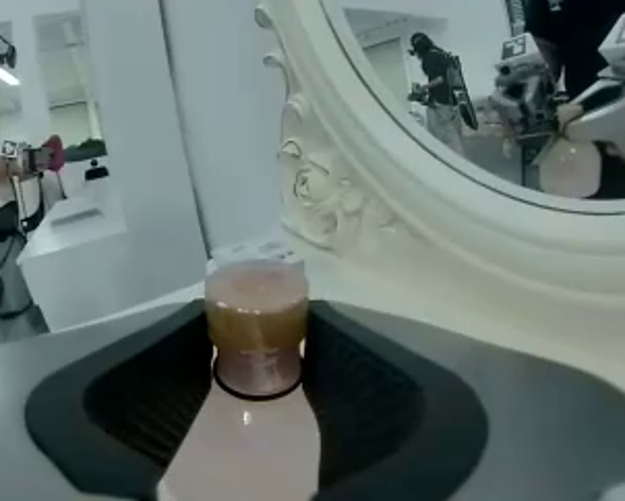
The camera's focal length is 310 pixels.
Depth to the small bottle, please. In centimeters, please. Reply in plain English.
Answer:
About 9.2 centimetres.
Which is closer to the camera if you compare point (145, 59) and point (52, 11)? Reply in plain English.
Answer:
Point (145, 59) is the nearer one.
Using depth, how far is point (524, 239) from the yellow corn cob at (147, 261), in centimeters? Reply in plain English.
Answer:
The camera can't see the yellow corn cob from here.
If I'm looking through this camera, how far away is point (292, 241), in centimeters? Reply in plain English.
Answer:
Depth: 43.6 centimetres.
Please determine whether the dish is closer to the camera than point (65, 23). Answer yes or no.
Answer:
I don't see the dish anywhere in the frame.
